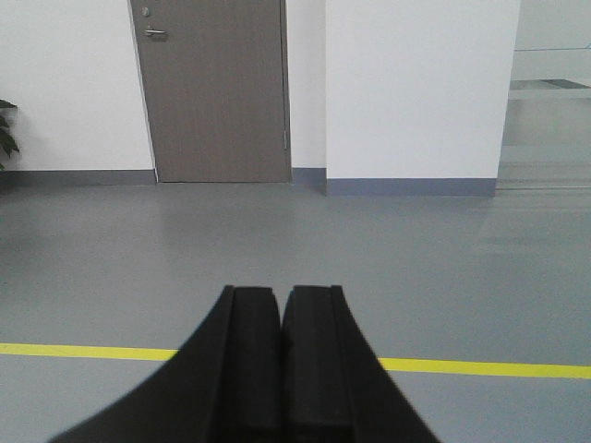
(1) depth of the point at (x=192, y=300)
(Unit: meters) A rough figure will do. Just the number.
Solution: 1.8
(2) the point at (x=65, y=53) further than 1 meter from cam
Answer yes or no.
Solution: yes
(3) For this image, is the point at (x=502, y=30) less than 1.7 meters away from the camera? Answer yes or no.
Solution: no
